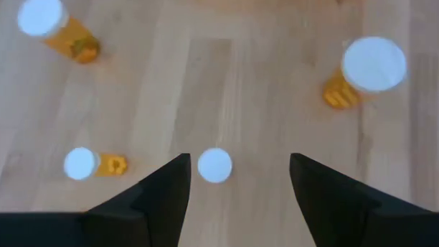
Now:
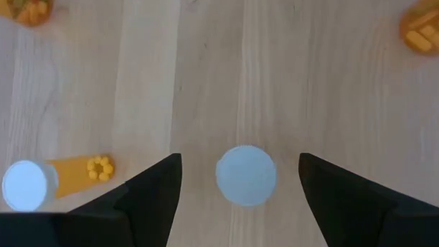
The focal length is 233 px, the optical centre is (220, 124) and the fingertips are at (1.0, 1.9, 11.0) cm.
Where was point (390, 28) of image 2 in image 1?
[316, 91]
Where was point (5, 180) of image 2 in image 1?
[67, 159]
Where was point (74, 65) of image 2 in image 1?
[108, 92]
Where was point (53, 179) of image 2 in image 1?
[97, 161]
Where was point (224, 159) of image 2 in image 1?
[201, 158]
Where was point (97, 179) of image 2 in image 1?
[114, 172]
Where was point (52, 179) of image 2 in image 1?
[97, 161]
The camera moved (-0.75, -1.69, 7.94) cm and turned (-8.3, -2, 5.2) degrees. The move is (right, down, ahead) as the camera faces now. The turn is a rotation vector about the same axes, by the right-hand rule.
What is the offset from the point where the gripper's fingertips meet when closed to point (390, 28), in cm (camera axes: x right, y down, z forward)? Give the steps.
Match in image 1: (316, 91)
Lens distortion: small
With the camera's turn undone = (316, 91) rotated by (8.3, 2, -5.2) degrees = (324, 45)
Disparity in x = 324 - 390 = -66 px
Pixels from centre = 324 - 220 = 104 px
Depth = (focal length · move right - pixels from centre · move ahead) / disparity = (233 · (-0.75) - 104 · 7.94) / (-66) = (-174.75 - 825.76) / (-66) = -1000.51 / (-66) = 15.2 cm
Right of the camera = (x - centre x) · depth / focal length = (390 - 220) · 15.2 / 233 = 11.1 cm
Down from the camera = (y - centre y) · depth / focal length = (28 - 124) · 15.2 / 233 = -6.3 cm
Offset = (right, down, depth) - fingertips = (11.1, -6.3, 15.2) - (1.0, 1.9, 11.0) = (10.1, -8.2, 4.2) cm
Would the fingertips close on that exact spot? no
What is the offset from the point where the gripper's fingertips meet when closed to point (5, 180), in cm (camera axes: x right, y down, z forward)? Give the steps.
Match in image 1: (67, 159)
Lens distortion: small
With the camera's turn undone = (67, 159) rotated by (8.3, 2, -5.2) degrees = (83, 137)
Disparity in x = 83 - 5 = 78 px
Pixels from centre = 83 - 220 = -137 px
Depth = (focal length · move right - pixels from centre · move ahead) / disparity = (233 · (-0.75) - (-137) · 7.94) / 78 = (-174.75 - (-1087.78)) / 78 = 913.03 / 78 = 11.7 cm
Right of the camera ≈ -11.0 cm
Down from the camera ≈ 2.9 cm
Offset = (right, down, depth) - fingertips = (-11.0, 2.9, 11.7) - (1.0, 1.9, 11.0) = (-12.0, 1.0, 0.7) cm
Would the fingertips close on that exact spot? no
